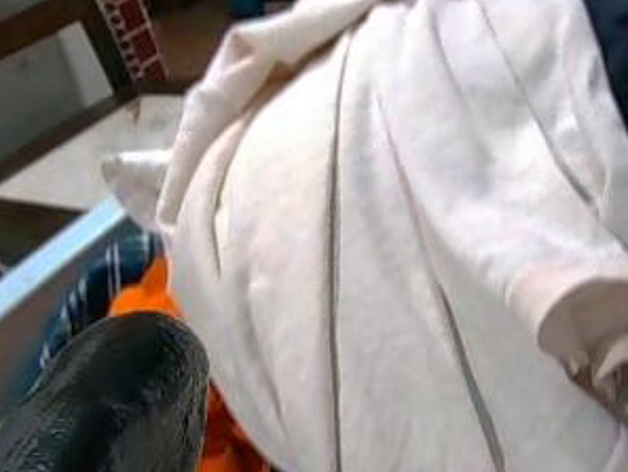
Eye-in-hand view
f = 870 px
Operator: How far does the camera sit from the cream shirt at (x=428, y=274)?
Robot: Around 228mm.
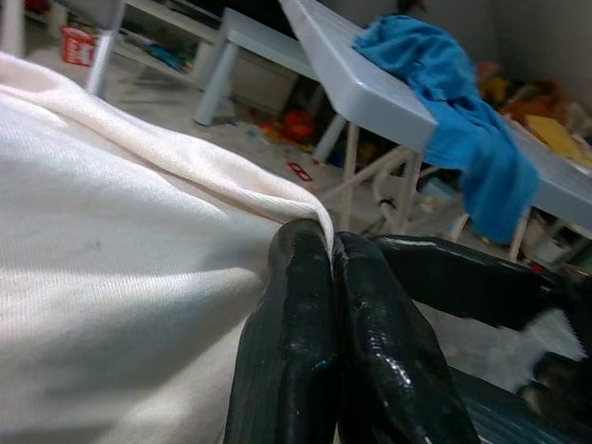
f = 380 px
Operator: How far does the camera sit from the white garment at (x=140, y=278)?
Robot: Around 87mm.
